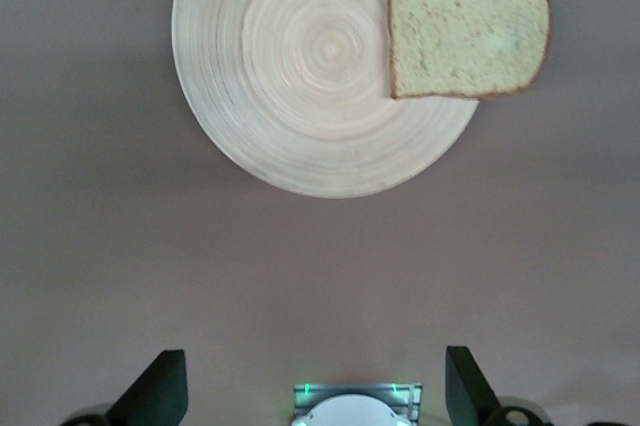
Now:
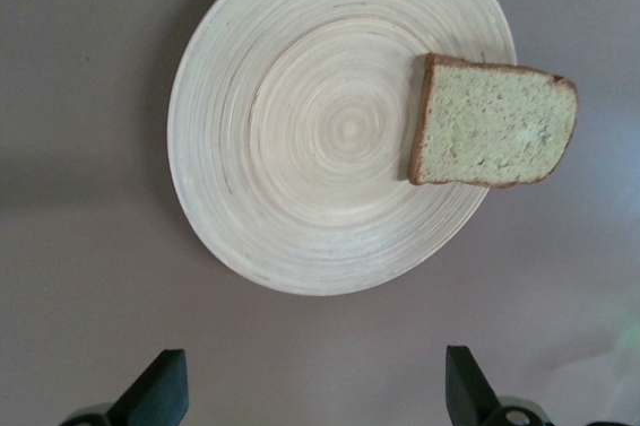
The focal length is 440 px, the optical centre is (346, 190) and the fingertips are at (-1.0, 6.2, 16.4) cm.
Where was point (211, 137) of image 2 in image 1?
[210, 57]
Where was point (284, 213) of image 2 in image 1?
[281, 123]
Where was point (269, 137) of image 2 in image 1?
[260, 59]
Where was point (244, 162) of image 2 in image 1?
[241, 78]
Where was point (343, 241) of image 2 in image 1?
[339, 152]
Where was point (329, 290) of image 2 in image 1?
[329, 194]
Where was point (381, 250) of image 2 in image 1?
[376, 162]
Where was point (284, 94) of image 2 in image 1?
[266, 22]
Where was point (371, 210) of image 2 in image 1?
[363, 126]
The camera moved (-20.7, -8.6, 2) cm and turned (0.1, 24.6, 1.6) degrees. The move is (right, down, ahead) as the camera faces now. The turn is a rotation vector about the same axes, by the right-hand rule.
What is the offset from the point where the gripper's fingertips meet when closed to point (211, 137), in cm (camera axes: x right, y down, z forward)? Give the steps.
In image 1: (210, 57)
Lens distortion: small
Without the rotation = (210, 57) rotated by (-0.1, -24.6, -1.6) degrees = (-52, 28)
Disparity in x = -52 - 211 = -263 px
Pixels from centre = -52 - 346 = -398 px
Depth = (focal length × move right - pixels from centre × move ahead) / disparity = (440 × (-20.7) - (-398) × 2) / (-263) = (-9108 - (-796)) / (-263) = -8312 / (-263) = 31.6 cm
Right of the camera = (x - centre x) × depth / focal length = (211 - 346) × 31.6 / 440 = -9.7 cm
Down from the camera = (y - centre y) × depth / focal length = (137 - 190) × 31.6 / 440 = -3.8 cm
From the fingertips = (right, down, depth) - fingertips = (-9.7, -3.8, 31.6) - (-1.0, 6.2, 16.4) = (-8.7, -10.0, 15.2) cm
Between the fingers? no
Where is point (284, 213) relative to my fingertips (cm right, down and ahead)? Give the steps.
In image 1: (281, 123)
Lens distortion: small
Without the rotation = (281, 123) rotated by (-0.1, -24.6, -1.6) degrees = (58, 117)
Disparity in x = 58 - 284 = -226 px
Pixels from centre = 58 - 346 = -288 px
Depth = (focal length × move right - pixels from centre × move ahead) / disparity = (440 × (-20.7) - (-288) × 2) / (-226) = (-9108 - (-576)) / (-226) = -8532 / (-226) = 37.8 cm
Right of the camera = (x - centre x) × depth / focal length = (284 - 346) × 37.8 / 440 = -5.3 cm
Down from the camera = (y - centre y) × depth / focal length = (213 - 190) × 37.8 / 440 = 2.0 cm
From the fingertips = (right, down, depth) - fingertips = (-5.3, 2.0, 37.8) - (-1.0, 6.2, 16.4) = (-4.3, -4.2, 21.4) cm
Between the fingers? no
